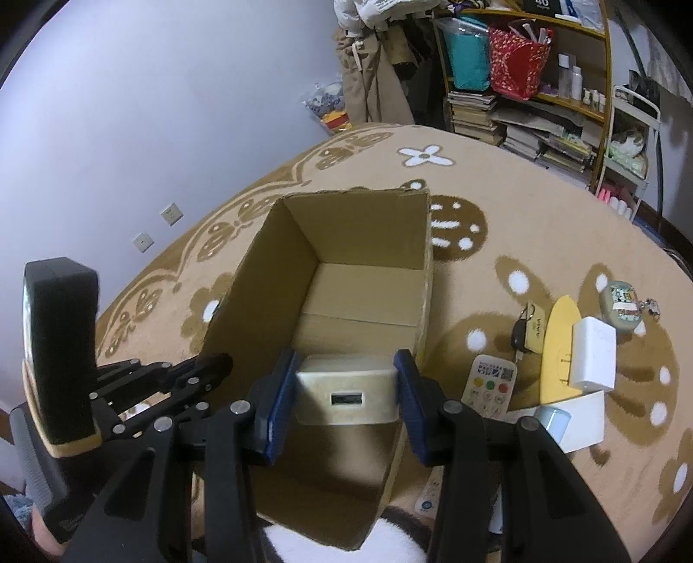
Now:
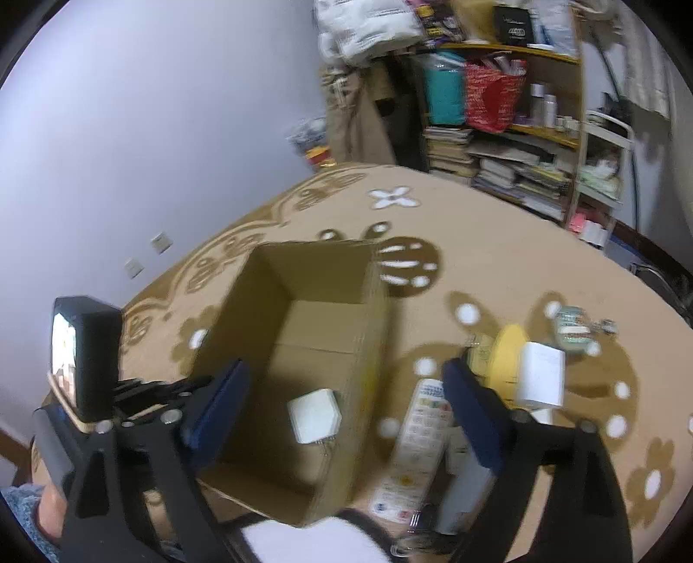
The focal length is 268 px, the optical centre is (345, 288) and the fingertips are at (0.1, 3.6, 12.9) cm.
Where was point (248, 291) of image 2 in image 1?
[270, 252]
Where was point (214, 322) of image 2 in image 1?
[229, 291]
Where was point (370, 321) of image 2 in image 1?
[427, 285]
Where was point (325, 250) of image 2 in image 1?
[369, 199]
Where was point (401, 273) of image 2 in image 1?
[443, 234]
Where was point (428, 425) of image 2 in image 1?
[484, 409]
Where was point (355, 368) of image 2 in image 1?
[420, 342]
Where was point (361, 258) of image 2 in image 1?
[412, 209]
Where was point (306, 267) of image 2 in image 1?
[340, 223]
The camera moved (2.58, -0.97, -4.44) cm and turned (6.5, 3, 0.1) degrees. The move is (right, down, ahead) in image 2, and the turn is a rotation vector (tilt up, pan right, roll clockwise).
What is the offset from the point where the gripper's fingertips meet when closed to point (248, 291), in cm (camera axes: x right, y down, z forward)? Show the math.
Same point in image 1: (270, 252)
Lens distortion: small
Corrected for the turn = (270, 252) rotated by (-6.5, -3, -0.1) degrees = (255, 282)
Disparity in y = 282 - 291 = -9 px, too small to triangulate
Estimated depth ≈ 28.5 cm
Right of the camera ≈ -10.8 cm
Down from the camera ≈ 0.3 cm
From the fingertips = (right, down, depth) - fingertips = (-10.8, 0.3, 28.5) - (0.1, 3.6, 12.9) = (-10.9, -3.3, 15.6) cm
Between the fingers? no
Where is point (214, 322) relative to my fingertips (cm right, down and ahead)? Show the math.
Same point in image 1: (229, 291)
Lens distortion: small
Corrected for the turn = (229, 291) rotated by (-6.5, -3, -0.1) degrees = (211, 322)
Disparity in x = 211 - 214 = -3 px, too small to triangulate
Estimated depth ≈ 23.7 cm
Right of the camera ≈ -12.7 cm
Down from the camera ≈ 3.4 cm
From the fingertips = (right, down, depth) - fingertips = (-12.7, 3.4, 23.7) - (0.1, 3.6, 12.9) = (-12.8, -0.2, 10.8) cm
Between the fingers? no
